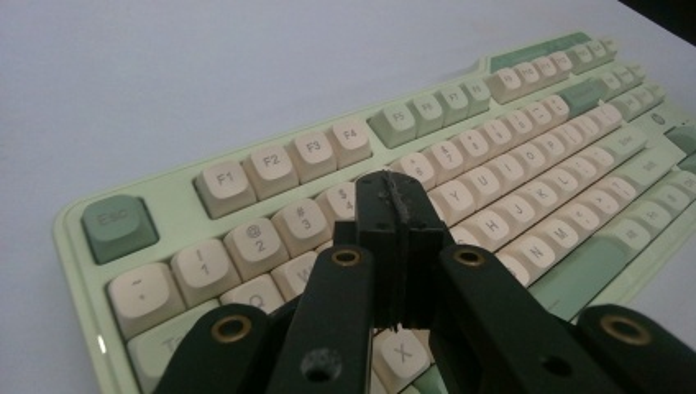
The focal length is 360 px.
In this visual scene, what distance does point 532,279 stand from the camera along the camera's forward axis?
143mm

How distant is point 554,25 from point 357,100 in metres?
0.26

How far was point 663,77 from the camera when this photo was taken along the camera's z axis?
0.34m

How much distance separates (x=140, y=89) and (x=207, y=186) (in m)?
0.11

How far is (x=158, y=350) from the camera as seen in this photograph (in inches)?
3.94

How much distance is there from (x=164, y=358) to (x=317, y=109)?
0.16 metres

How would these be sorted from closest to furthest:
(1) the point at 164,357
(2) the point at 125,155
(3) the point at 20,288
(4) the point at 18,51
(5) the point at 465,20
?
(1) the point at 164,357, (3) the point at 20,288, (2) the point at 125,155, (4) the point at 18,51, (5) the point at 465,20

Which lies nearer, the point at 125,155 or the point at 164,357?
the point at 164,357

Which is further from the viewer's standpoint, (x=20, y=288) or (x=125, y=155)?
(x=125, y=155)

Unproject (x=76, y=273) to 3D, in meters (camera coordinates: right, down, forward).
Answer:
(-0.086, 0.024, 0.112)

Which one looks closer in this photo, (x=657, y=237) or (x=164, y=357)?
(x=164, y=357)

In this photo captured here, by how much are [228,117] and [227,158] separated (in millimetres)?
73

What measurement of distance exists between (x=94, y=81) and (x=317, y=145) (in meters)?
0.14

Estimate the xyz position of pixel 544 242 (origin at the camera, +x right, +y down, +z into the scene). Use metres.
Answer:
(0.084, 0.019, 0.152)

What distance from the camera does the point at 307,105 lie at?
219mm

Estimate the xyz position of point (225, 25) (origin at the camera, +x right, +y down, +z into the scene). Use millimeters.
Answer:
(-86, -121, 249)

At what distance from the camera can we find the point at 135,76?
20.5 cm

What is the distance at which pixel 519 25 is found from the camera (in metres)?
0.34

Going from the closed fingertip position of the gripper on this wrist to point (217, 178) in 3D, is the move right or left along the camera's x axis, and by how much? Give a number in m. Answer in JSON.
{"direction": "left", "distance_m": 0.057}

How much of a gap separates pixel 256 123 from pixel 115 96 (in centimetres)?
7.7

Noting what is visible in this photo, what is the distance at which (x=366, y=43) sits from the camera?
0.27 m

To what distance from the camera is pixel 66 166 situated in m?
0.16

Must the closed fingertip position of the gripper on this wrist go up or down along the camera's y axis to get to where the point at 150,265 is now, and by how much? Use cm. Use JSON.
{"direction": "down", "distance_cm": 1.9}

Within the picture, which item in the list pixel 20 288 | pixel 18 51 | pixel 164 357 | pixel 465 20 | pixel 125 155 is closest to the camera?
pixel 164 357

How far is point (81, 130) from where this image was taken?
177 mm

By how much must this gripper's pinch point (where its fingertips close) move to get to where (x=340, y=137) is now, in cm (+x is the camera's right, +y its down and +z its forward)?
(-1.3, -2.8, 4.2)

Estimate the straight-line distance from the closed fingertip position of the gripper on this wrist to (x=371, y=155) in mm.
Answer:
58
